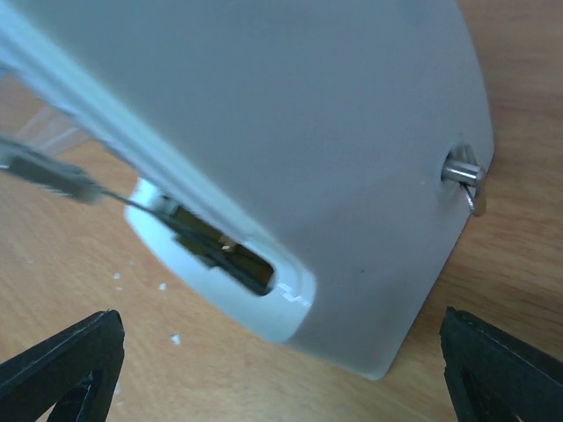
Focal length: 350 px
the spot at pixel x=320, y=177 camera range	6.9 centimeters
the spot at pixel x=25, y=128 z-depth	38.7 centimeters
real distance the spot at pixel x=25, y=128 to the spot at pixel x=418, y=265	44.6 centimeters
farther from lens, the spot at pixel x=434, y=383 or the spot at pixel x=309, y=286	the spot at pixel x=434, y=383
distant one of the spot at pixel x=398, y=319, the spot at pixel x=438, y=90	the spot at pixel x=398, y=319
